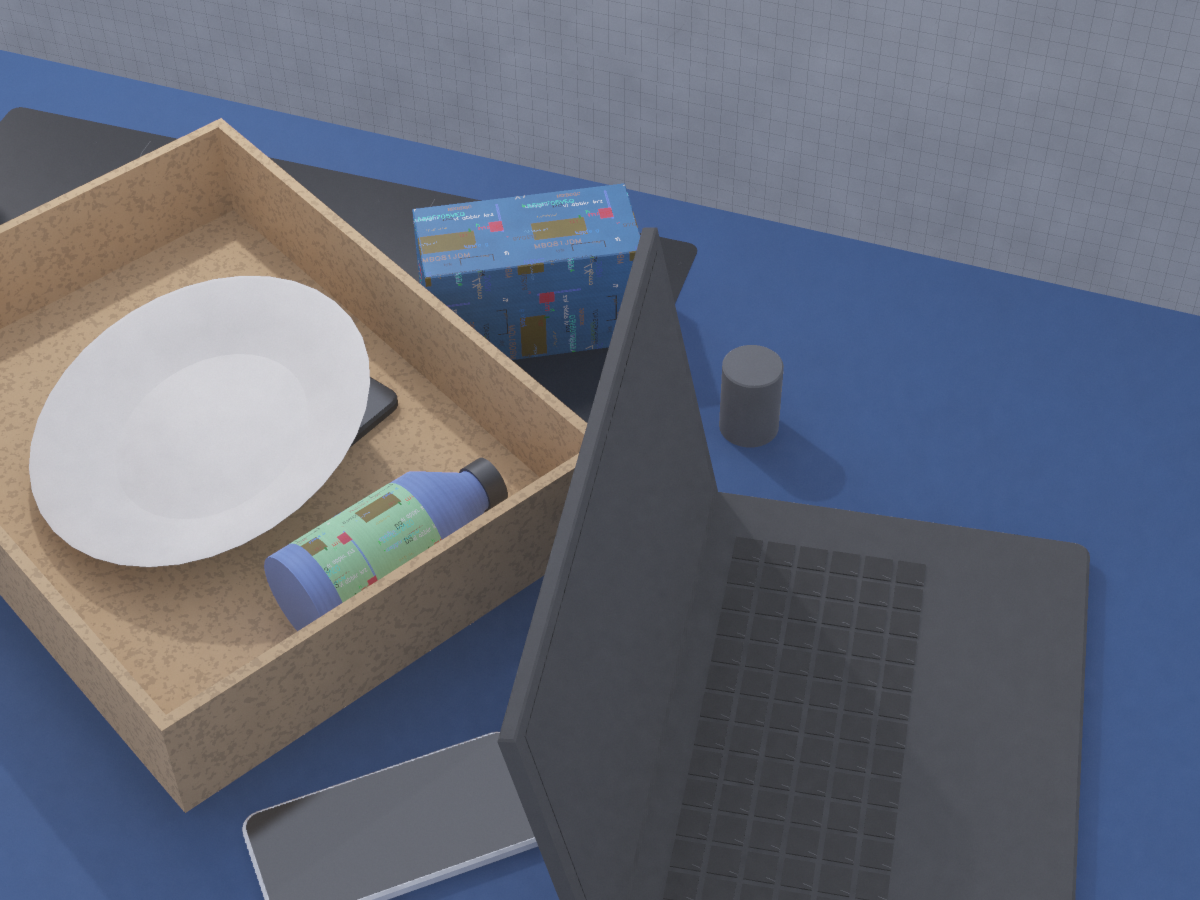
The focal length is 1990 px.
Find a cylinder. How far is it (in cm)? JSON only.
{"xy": [750, 395], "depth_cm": 120.0}
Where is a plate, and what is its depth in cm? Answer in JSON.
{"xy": [199, 421], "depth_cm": 121.9}
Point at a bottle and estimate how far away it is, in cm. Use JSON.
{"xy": [378, 537], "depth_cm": 110.7}
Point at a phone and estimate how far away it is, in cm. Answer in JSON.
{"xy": [392, 828], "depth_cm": 103.9}
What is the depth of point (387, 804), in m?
1.050
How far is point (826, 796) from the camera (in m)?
1.047
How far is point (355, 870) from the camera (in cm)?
102.3
